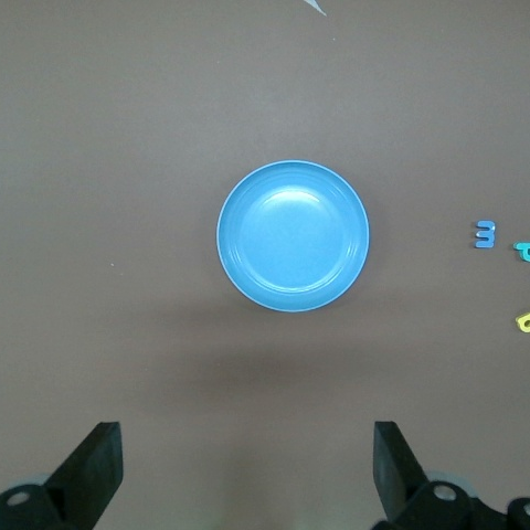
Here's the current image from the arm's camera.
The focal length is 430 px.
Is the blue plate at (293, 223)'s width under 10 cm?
no
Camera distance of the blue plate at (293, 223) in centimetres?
57.0 cm
